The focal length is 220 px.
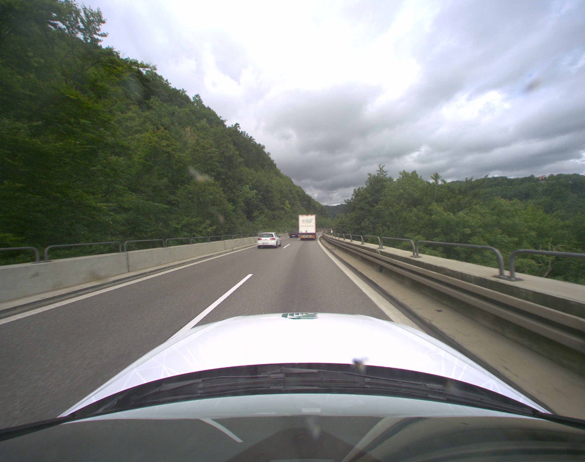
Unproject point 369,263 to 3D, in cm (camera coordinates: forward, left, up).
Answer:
(833, -278, -127)

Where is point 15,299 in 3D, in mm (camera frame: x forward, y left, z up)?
(4744, 6083, -1485)

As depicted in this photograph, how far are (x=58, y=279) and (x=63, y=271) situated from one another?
227mm

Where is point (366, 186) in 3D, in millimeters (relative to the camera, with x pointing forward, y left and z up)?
(61424, -19558, 11868)

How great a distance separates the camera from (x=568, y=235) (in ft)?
72.4

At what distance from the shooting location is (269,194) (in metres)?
70.8

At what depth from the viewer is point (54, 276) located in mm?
5514

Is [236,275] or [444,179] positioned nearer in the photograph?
[236,275]

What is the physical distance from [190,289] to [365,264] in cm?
618

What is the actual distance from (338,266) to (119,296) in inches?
281

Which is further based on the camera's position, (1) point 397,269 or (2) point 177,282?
(2) point 177,282

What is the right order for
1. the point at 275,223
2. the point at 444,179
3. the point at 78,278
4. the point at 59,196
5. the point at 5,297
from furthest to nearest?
the point at 275,223 > the point at 444,179 > the point at 59,196 > the point at 78,278 > the point at 5,297

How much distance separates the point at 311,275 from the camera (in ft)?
24.2

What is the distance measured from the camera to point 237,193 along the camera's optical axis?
26.0m

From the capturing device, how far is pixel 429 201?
29.9 m

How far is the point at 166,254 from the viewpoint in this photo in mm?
10093

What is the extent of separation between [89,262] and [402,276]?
8.89 m

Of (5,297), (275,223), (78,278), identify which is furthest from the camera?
(275,223)

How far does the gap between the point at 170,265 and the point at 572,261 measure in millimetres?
31737

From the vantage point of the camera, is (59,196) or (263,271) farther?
(59,196)

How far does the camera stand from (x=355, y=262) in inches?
374

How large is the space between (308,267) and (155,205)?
14086 mm

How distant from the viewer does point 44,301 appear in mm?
4742
